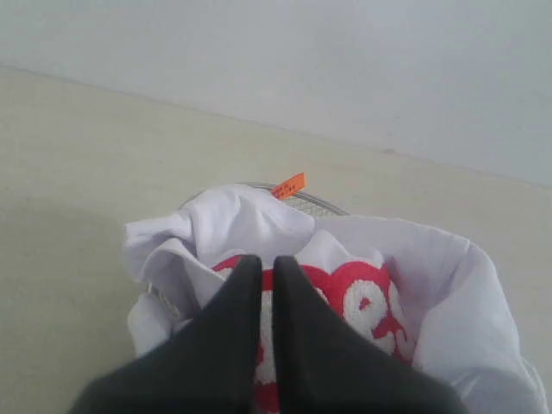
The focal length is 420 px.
Point (28,212) appears at a camera distance of 15 inches.
Measured from the camera, point (360,63) is 25 inches away.
Relative to the camera, point (474,232) sits at a depth of 23 inches.
